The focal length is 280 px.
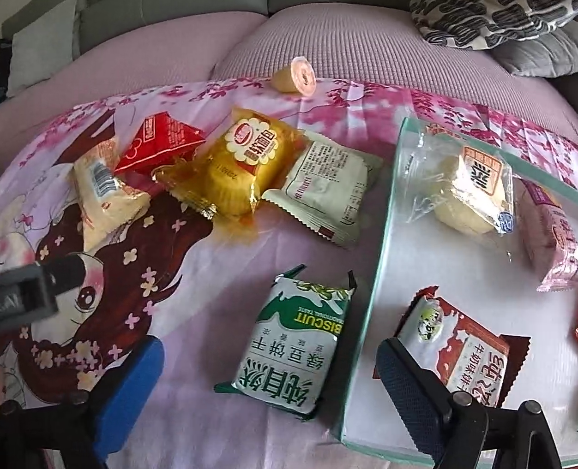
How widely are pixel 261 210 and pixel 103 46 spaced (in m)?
0.937

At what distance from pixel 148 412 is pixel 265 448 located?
0.070 meters

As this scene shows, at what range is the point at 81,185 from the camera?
0.181 m

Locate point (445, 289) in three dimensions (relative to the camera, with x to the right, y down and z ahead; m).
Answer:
(0.097, 0.032, 0.154)

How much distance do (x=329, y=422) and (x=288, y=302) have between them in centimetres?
6.8

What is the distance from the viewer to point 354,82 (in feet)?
1.004

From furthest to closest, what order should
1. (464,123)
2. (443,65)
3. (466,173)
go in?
(443,65)
(464,123)
(466,173)

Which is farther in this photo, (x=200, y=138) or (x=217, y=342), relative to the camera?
(x=200, y=138)

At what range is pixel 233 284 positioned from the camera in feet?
0.549

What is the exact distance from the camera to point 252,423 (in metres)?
0.122

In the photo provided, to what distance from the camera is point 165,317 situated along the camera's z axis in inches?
6.20

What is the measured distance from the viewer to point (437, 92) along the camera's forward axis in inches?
12.21

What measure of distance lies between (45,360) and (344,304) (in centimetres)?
21.5

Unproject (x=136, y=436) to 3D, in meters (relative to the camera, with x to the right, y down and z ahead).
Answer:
(-0.087, 0.116, 0.115)

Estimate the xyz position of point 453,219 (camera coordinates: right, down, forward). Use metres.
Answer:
(0.106, -0.011, 0.162)

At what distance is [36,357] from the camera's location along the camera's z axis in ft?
0.450

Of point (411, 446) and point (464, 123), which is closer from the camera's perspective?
point (411, 446)

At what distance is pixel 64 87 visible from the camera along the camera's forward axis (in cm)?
48.0

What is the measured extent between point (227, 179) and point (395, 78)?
0.973 feet

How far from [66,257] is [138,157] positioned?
0.324ft

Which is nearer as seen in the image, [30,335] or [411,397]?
[411,397]

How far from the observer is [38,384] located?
125mm

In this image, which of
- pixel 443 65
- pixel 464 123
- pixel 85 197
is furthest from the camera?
pixel 443 65
